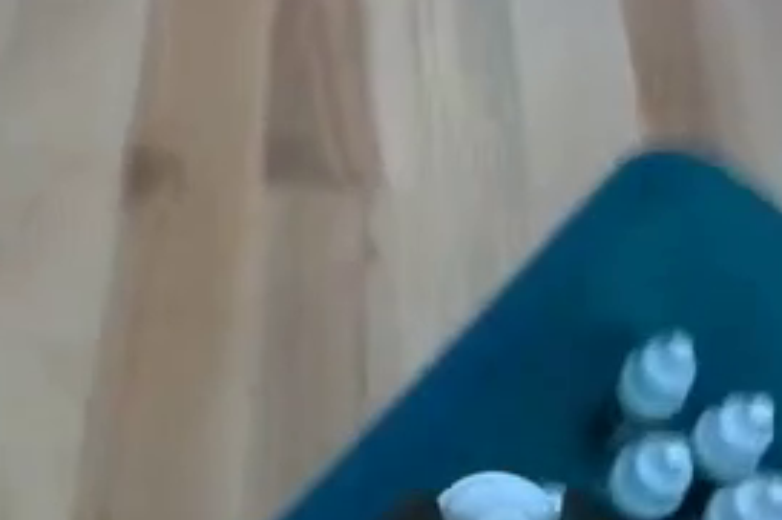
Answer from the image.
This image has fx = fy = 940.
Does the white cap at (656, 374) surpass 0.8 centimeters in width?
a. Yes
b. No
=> a. Yes
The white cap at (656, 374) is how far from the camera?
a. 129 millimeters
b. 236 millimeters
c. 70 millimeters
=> b. 236 millimeters
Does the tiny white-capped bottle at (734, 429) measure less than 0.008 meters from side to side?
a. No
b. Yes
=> a. No
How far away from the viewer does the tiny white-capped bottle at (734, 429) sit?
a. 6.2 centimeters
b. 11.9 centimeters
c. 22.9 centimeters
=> c. 22.9 centimeters
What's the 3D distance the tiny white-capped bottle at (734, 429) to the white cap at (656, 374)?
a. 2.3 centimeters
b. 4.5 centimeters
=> a. 2.3 centimeters
